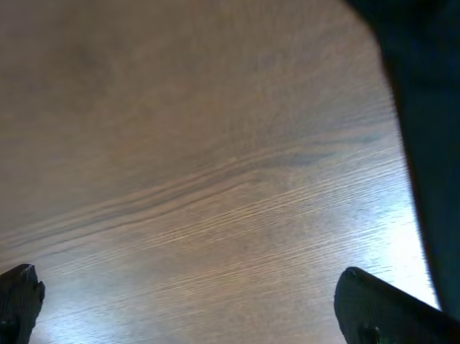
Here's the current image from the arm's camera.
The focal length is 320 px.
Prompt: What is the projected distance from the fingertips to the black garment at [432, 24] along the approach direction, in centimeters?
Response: 16.9 cm ahead.

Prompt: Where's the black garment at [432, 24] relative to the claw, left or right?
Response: Hmm, right.

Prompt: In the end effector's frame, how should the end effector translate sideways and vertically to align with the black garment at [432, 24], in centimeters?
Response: You'd move 16.8 cm to the right and 6.9 cm up.

